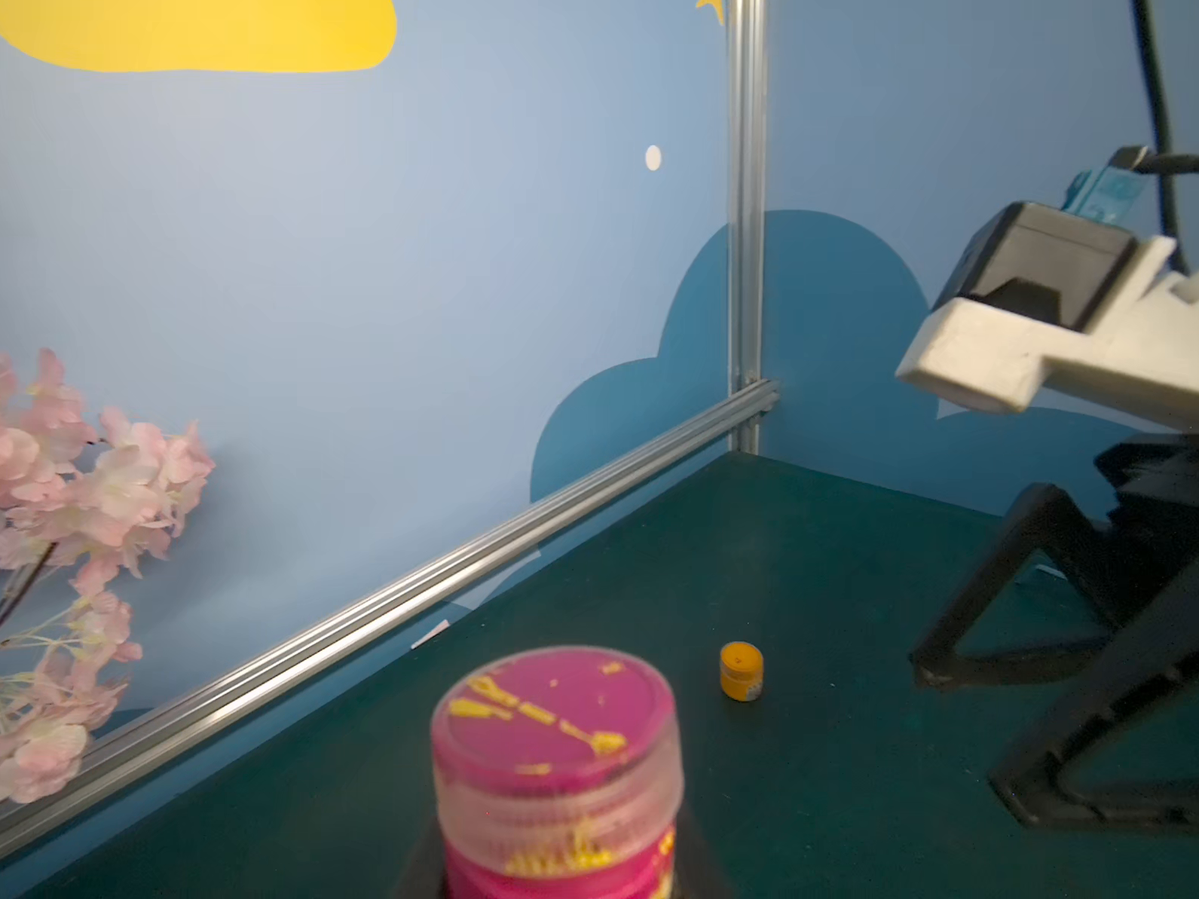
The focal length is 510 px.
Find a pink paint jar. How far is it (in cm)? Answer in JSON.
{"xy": [555, 848], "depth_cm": 6.2}
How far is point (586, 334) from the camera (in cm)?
58.3
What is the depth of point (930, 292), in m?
0.555
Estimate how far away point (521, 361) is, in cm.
54.5
